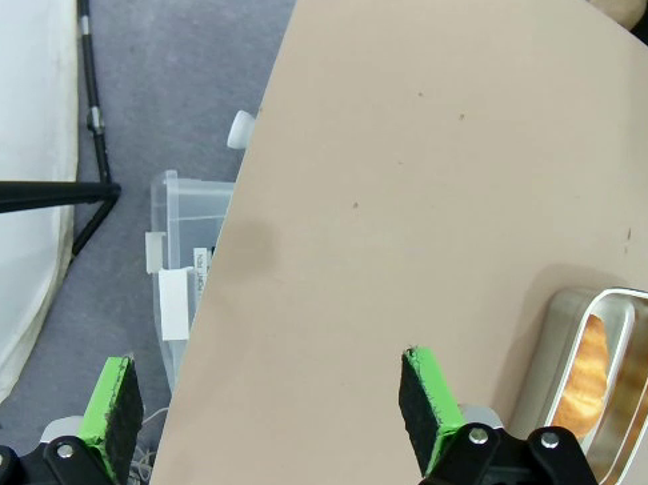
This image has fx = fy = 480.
**Question:** Estimate the distance that separates the point at <42, 387> and the point at <63, 47>. [inches]
**Answer:** approx 34.9 inches

**Question:** Does this frame include the table? Reply YES or NO.
**Answer:** YES

**Question:** Depth to the point at <491, 85>, please. [inches]
**Answer:** Approximately 12.3 inches.

